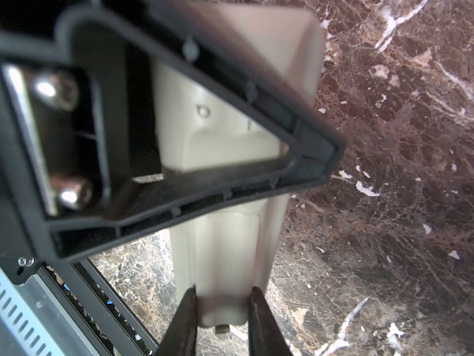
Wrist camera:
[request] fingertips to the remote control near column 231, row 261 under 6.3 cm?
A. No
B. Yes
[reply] B
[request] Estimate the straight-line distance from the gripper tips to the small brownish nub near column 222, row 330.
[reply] 1.2 cm
